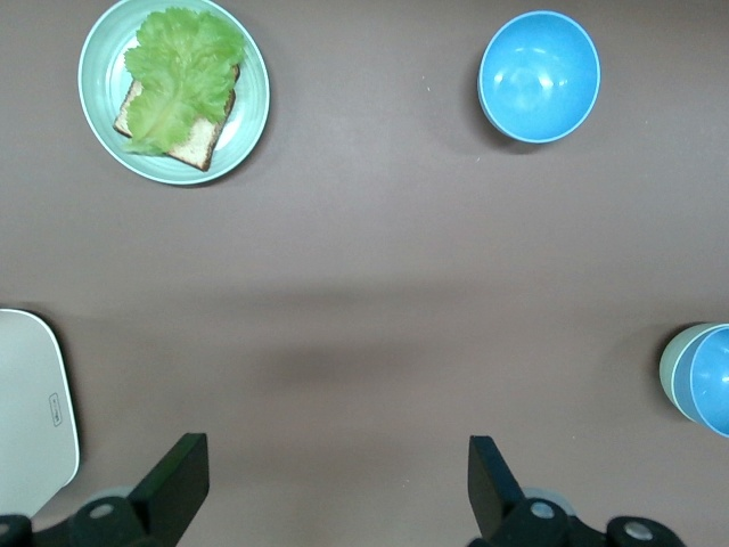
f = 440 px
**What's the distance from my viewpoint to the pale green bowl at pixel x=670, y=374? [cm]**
55.0cm

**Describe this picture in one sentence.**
Seen from above, a grey-brown surface holds a pale plate with lettuce on a slice of bread, a blue bowl, a blue bowl nested in a pale green one at the right edge, and a whitish rounded object at the left edge, with two black gripper fingers at the bottom.

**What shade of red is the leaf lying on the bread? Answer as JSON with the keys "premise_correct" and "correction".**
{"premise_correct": false, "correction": "The leaf on the bread is bright green, not red."}

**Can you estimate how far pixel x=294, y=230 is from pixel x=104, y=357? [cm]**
28.1cm

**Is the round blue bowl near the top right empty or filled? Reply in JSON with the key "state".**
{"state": "empty"}

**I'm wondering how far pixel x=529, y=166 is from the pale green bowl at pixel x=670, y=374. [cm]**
31.6cm

